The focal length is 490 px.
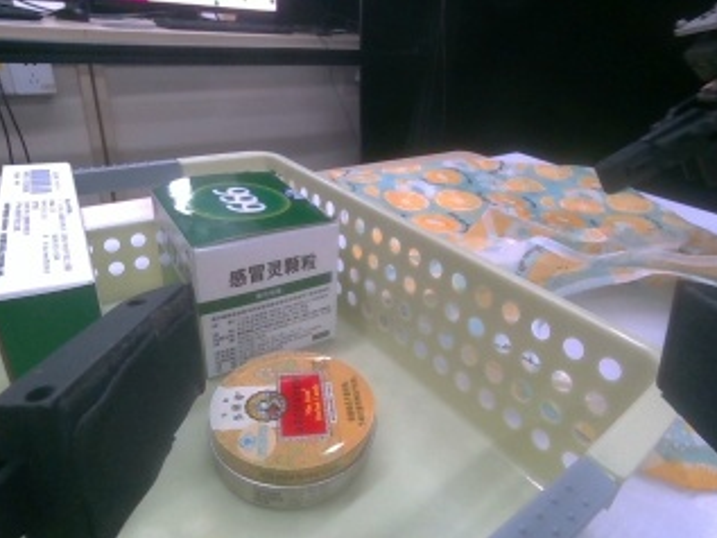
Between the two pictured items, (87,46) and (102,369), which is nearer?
(102,369)

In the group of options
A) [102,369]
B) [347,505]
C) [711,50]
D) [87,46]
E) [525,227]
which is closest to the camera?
[102,369]

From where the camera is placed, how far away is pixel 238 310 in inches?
9.64

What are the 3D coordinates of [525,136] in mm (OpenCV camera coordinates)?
(419, -331, 1208)

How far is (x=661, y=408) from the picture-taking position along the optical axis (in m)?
0.139

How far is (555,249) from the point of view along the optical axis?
386 mm

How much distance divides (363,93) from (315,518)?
146.2 centimetres

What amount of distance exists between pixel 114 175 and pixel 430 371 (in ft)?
0.703

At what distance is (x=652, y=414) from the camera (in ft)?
0.447

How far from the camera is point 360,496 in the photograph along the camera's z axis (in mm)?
200

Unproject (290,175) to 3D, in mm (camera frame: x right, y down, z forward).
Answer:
(-44, -62, 326)

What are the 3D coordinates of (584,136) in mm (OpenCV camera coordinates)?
(502, -294, 1063)

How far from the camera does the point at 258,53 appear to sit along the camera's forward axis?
1.209m

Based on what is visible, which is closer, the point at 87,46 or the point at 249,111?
the point at 87,46

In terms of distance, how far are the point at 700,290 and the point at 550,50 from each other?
1200 millimetres

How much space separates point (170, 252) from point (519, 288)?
18.1cm

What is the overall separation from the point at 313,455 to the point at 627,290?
0.955 ft

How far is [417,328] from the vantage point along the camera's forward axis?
0.830 feet

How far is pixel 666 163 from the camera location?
0.338m

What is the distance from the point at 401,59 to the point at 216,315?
1393 mm

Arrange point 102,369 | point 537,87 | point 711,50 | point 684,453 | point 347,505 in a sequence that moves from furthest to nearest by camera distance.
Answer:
point 537,87, point 711,50, point 684,453, point 347,505, point 102,369

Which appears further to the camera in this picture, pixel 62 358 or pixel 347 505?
pixel 347 505

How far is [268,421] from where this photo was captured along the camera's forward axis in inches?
8.06
